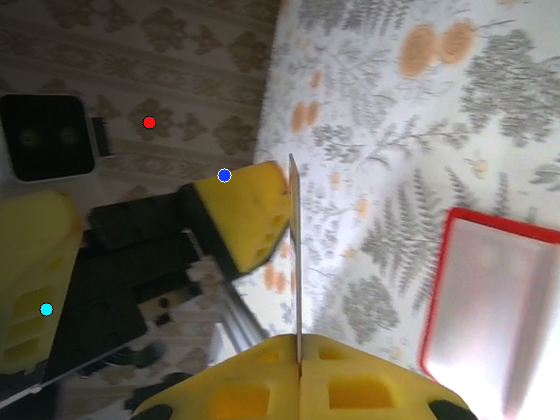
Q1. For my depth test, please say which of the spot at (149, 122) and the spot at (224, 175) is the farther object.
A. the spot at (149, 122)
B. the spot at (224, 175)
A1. A. the spot at (149, 122)

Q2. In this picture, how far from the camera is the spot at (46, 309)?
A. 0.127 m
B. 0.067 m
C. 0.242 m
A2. A. 0.127 m

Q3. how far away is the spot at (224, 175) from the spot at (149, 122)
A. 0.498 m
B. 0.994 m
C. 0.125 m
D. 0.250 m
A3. A. 0.498 m

